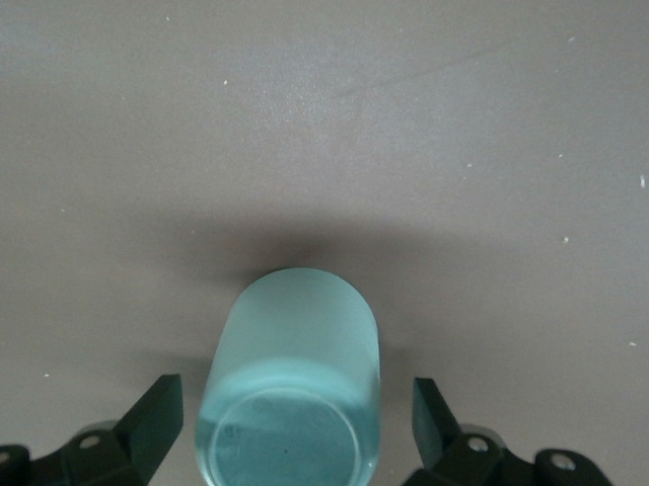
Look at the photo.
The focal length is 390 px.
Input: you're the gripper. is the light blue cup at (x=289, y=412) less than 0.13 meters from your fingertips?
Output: yep
